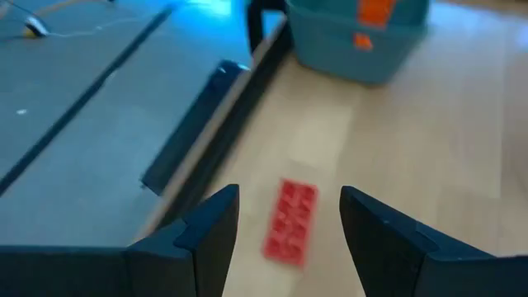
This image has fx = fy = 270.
Moving straight along its axis, the tool tip reaches the level of the red block at [290, 223] after 8.4 cm.
